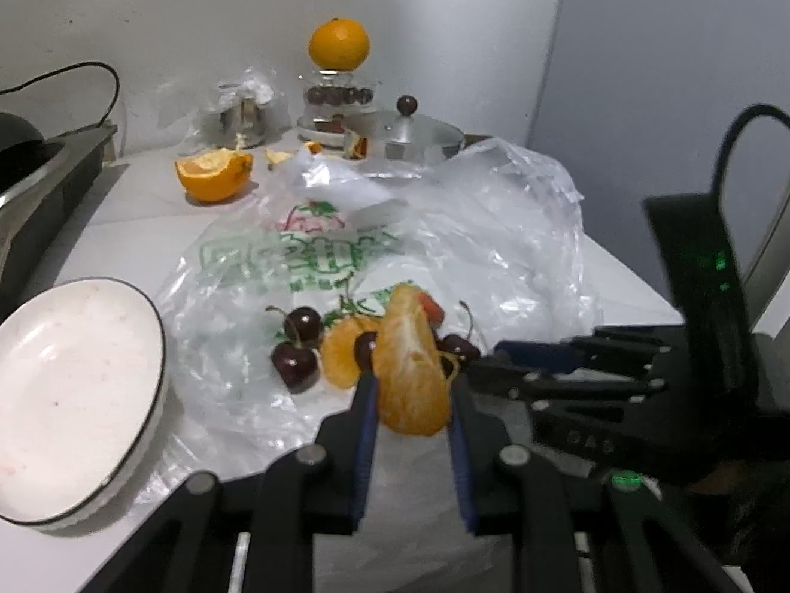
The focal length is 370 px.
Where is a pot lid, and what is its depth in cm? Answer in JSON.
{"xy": [406, 133], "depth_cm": 43.0}
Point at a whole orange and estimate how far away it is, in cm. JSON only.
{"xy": [337, 44], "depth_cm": 44.3}
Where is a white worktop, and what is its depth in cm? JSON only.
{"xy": [113, 220], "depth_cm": 31.9}
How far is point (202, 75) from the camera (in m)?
0.482
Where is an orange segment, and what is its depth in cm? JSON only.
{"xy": [412, 369], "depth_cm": 10.7}
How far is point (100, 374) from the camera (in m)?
0.169
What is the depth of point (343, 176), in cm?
25.5
